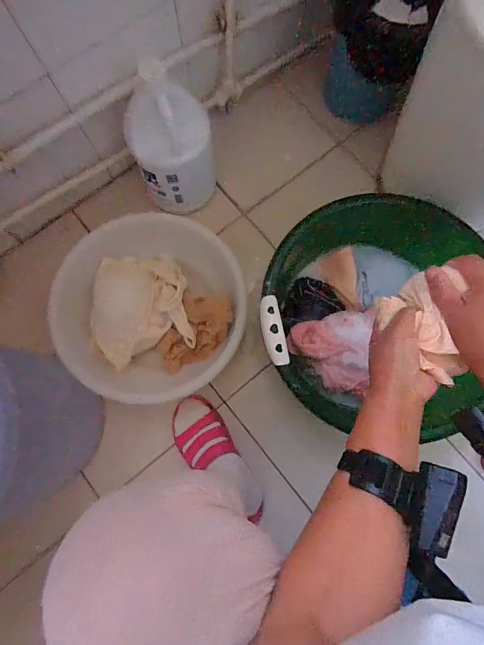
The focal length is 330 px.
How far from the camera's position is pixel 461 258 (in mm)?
389

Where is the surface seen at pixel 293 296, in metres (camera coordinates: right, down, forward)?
(0.100, -0.051, 0.645)

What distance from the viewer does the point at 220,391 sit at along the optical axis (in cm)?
70.8

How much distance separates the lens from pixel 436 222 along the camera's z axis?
60.5cm

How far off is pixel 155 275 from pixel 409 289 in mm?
504

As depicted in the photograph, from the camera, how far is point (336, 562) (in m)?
0.279

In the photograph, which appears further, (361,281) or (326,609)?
(361,281)

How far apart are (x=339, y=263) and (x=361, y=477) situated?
0.464 meters

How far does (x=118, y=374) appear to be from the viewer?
668 millimetres

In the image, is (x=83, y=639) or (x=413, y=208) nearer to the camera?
(x=83, y=639)

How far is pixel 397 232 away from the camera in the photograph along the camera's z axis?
63.0cm

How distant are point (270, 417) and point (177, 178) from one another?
0.529 metres

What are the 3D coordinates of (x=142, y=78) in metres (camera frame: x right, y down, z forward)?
(-0.162, -0.399, 0.544)

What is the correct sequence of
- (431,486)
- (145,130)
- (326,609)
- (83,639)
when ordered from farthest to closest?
1. (145,130)
2. (431,486)
3. (326,609)
4. (83,639)

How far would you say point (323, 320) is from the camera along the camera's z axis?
585 mm

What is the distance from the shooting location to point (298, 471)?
0.669 m

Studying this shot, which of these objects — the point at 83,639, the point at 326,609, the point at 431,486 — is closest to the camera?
the point at 83,639

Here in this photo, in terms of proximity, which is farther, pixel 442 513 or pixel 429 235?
pixel 429 235

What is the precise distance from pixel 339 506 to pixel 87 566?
20.9 cm

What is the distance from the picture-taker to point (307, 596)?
260mm

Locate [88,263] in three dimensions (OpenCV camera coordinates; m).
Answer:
(-0.337, -0.129, 0.734)

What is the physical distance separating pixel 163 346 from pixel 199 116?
0.456 meters

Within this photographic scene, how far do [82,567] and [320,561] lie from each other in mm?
185
